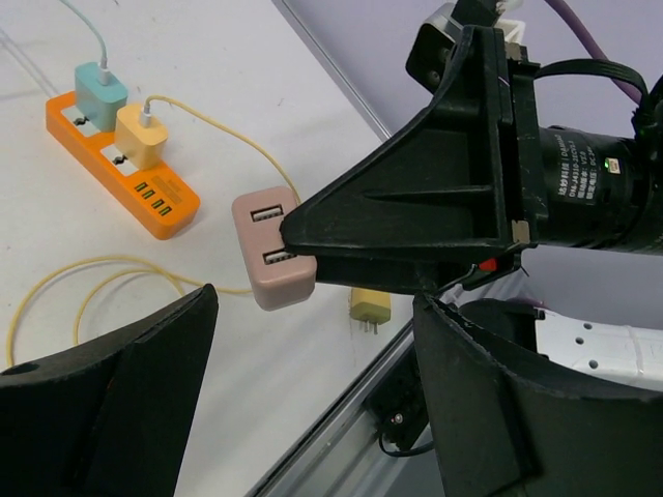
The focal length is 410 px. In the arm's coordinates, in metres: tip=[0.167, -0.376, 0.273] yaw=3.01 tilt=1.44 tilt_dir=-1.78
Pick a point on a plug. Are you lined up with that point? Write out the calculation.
Plug: at (282, 276)
Spot straight below the gripper: (170, 403)
Offset right in the image ≈ -0.012 m, after correcting for the viewing angle (in raw pixels, the point is right of the landing spot)
Offset up in the image ≈ 0.007 m
Image right, in the arm's axes = (cos(yaw), sin(yaw)) = (cos(3.01), sin(3.01)) = (-0.991, 0.131)
Image up, in the arm's axes = (-sin(yaw), cos(yaw)) = (-0.131, -0.991)
Move = offset right × image right + offset up × image up = -0.012 × (-0.991, 0.131) + 0.007 × (-0.131, -0.991) = (0.011, -0.009) m
Goal = tip + move = (0.167, -0.376) + (0.011, -0.009) = (0.178, -0.385) m
Length of the move = √(0.011² + (-0.009)²) = 0.014 m
Lined up (within 0.02 m)? 0.014 < 0.02, so yes
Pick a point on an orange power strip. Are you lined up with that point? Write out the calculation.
Orange power strip: at (155, 196)
Spot straight below the gripper: (170, 403)
Offset right in the image ≈ -0.056 m
Offset up in the image ≈ 0.173 m
Image right, in the arm's axes = (cos(yaw), sin(yaw)) = (cos(3.01), sin(3.01)) = (-0.991, 0.131)
Image up, in the arm's axes = (-sin(yaw), cos(yaw)) = (-0.131, -0.991)
Move = offset right × image right + offset up × image up = -0.056 × (-0.991, 0.131) + 0.173 × (-0.131, -0.991) = (0.033, -0.179) m
Goal = tip + move = (0.167, -0.376) + (0.033, -0.179) = (0.200, -0.555) m
Length of the move = √(0.033² + (-0.179)²) = 0.182 m
Lined up (within 0.02 m)? 0.182 ≥ 0.02, so no
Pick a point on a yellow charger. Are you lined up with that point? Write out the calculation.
Yellow charger: at (369, 304)
Spot straight below the gripper: (170, 403)
Offset right in the image ≈ 0.186 m
Offset up in the image ≈ 0.119 m
Image right, in the arm's axes = (cos(yaw), sin(yaw)) = (cos(3.01), sin(3.01)) = (-0.991, 0.131)
Image up, in the arm's axes = (-sin(yaw), cos(yaw)) = (-0.131, -0.991)
Move = offset right × image right + offset up × image up = 0.186 × (-0.991, 0.131) + 0.119 × (-0.131, -0.991) = (-0.200, -0.094) m
Goal = tip + move = (0.167, -0.376) + (-0.200, -0.094) = (-0.033, -0.470) m
Length of the move = √((-0.200)² + (-0.094)²) = 0.221 m
Lined up (within 0.02 m)? 0.221 ≥ 0.02, so no
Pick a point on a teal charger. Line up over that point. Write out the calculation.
Teal charger: at (99, 100)
Spot straight below the gripper: (170, 403)
Offset right in the image ≈ -0.121 m
Offset up in the image ≈ 0.225 m
Image right, in the arm's axes = (cos(yaw), sin(yaw)) = (cos(3.01), sin(3.01)) = (-0.991, 0.131)
Image up, in the arm's axes = (-sin(yaw), cos(yaw)) = (-0.131, -0.991)
Move = offset right × image right + offset up × image up = -0.121 × (-0.991, 0.131) + 0.225 × (-0.131, -0.991) = (0.090, -0.239) m
Goal = tip + move = (0.167, -0.376) + (0.090, -0.239) = (0.257, -0.615) m
Length of the move = √(0.090² + (-0.239)²) = 0.255 m
Lined up before moving (within 0.02 m)? 0.255 ≥ 0.02, so no
